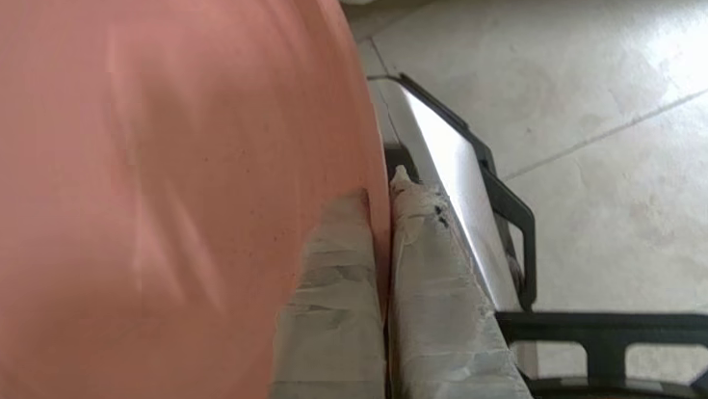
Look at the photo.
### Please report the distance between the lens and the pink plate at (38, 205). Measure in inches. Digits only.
7.4

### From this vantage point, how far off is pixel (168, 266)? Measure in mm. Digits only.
183

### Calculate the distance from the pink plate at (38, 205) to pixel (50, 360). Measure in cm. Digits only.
5.0

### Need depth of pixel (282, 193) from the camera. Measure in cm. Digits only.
16.2

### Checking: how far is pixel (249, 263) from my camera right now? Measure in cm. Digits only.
17.1

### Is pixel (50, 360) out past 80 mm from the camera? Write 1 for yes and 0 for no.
1

